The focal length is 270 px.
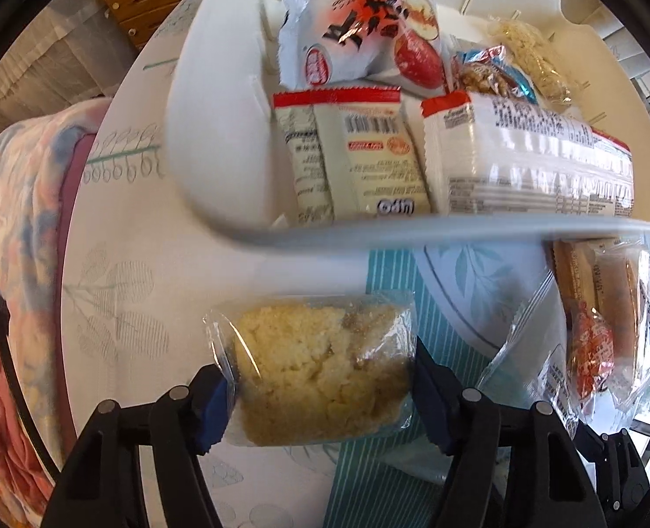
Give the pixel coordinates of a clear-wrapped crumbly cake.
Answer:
(324, 369)

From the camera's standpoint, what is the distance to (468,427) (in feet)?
0.189

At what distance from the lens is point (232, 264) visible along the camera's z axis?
0.357 feet

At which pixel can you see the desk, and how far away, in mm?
(118, 290), 105 mm

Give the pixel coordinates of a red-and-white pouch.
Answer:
(359, 40)

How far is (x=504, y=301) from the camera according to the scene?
111mm

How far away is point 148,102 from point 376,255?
0.161m

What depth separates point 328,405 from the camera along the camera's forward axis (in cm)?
8.2

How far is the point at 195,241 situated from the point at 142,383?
77mm

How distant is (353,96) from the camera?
4.02 inches

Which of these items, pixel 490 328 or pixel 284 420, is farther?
pixel 490 328

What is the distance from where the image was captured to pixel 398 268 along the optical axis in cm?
11.1

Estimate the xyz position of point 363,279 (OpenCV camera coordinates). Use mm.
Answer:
(16, 7, 110)

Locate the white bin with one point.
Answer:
(219,120)

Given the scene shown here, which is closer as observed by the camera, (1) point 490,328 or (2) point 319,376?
(2) point 319,376

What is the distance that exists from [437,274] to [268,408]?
0.285 feet

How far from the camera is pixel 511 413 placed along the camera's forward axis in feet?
0.198

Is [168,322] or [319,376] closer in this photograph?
[319,376]

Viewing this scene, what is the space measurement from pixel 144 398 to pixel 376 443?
116 millimetres

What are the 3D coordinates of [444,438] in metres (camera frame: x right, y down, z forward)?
(0.034, 0.049, 0.059)

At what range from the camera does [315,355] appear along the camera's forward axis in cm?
8.3
